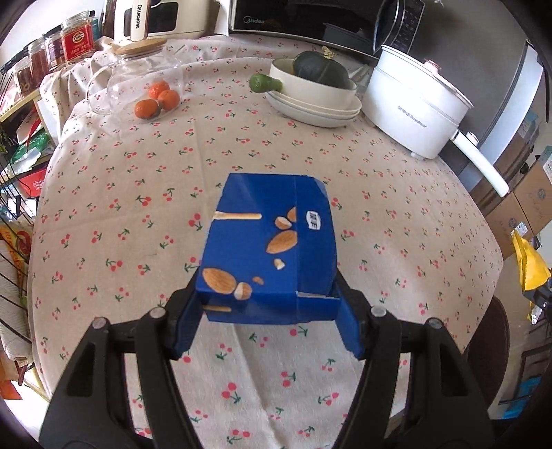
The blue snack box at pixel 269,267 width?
6.8 cm

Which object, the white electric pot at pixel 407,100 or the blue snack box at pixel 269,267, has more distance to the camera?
The white electric pot

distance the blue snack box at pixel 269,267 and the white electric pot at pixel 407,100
38.2 cm

